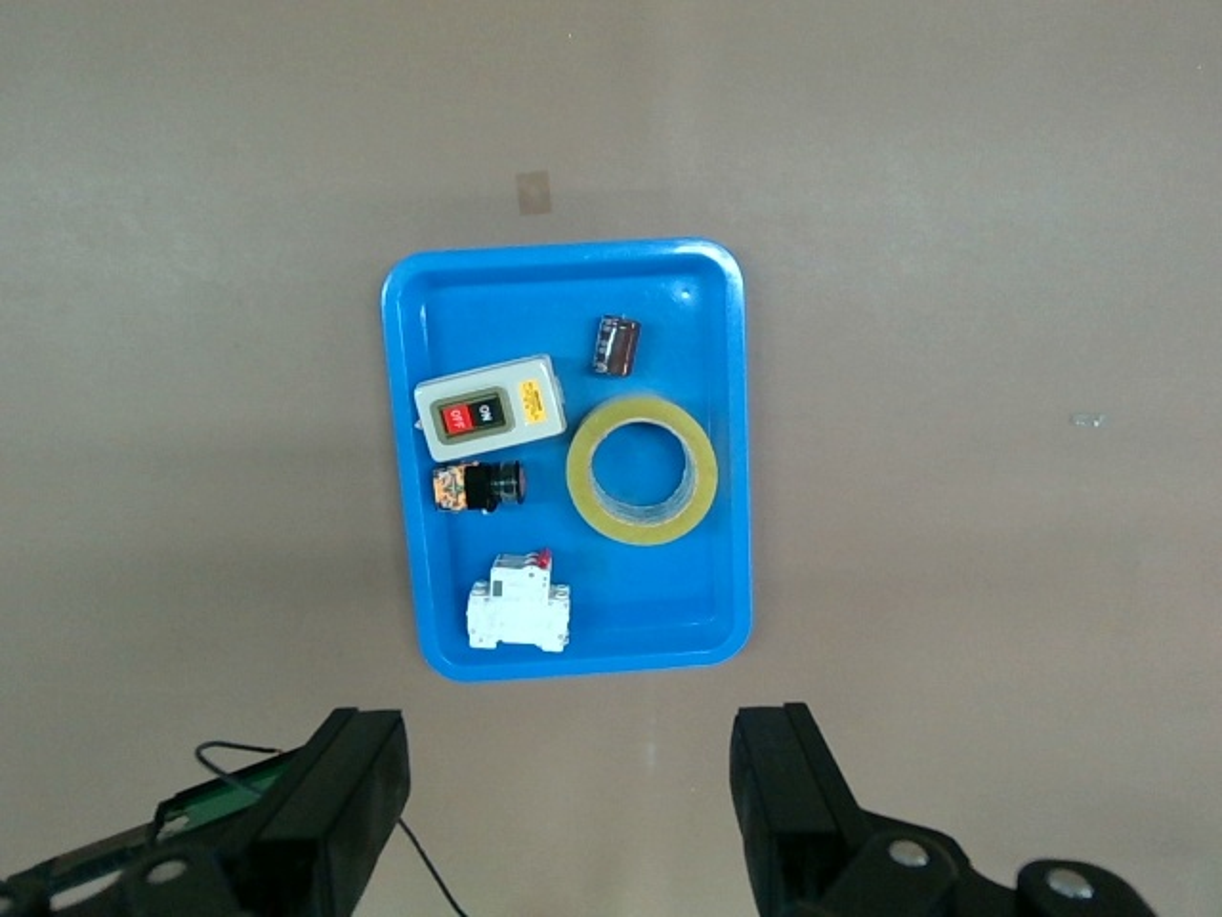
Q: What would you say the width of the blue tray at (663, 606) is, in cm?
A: Around 26.2cm
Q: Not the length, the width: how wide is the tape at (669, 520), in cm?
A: Around 10.9cm
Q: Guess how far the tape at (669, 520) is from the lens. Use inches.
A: Around 21.7in
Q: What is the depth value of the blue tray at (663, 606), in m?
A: Around 0.617m
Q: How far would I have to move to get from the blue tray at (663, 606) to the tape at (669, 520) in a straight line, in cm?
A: Around 10.1cm
